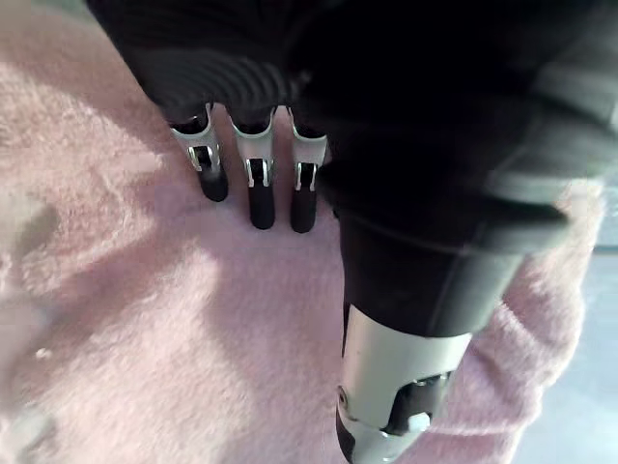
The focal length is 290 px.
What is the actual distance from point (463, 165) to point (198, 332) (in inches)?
4.99

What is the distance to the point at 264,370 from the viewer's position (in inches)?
5.37

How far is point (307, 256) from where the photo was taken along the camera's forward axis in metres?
0.153

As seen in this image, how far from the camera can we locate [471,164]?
5.0cm

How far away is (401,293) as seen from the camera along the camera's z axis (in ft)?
0.204

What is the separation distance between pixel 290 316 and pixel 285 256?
0.030 m

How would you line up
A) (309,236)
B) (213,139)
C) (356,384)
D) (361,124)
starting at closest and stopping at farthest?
1. (361,124)
2. (356,384)
3. (213,139)
4. (309,236)

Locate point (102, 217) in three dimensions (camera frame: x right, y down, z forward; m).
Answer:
(-0.087, -0.009, 0.119)

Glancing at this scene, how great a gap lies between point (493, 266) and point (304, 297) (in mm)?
104

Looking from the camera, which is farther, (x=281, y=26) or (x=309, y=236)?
(x=309, y=236)

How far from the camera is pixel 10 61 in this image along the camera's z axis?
0.111 metres

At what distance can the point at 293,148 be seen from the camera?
13.2 centimetres

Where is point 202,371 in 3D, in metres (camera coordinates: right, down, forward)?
(-0.051, 0.058, 0.130)

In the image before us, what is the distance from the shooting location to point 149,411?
0.391ft

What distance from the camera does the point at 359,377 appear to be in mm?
80

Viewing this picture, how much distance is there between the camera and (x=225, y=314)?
13.8 cm

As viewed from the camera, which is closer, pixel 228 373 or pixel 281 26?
pixel 281 26

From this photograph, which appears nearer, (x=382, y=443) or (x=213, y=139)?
(x=382, y=443)

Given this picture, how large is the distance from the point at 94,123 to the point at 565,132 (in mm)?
154

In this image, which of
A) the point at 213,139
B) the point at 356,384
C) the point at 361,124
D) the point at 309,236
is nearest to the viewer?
the point at 361,124

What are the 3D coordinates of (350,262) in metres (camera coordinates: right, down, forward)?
(0.008, 0.005, 0.070)

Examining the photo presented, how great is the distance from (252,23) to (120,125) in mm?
95

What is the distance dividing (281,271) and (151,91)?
0.304 feet
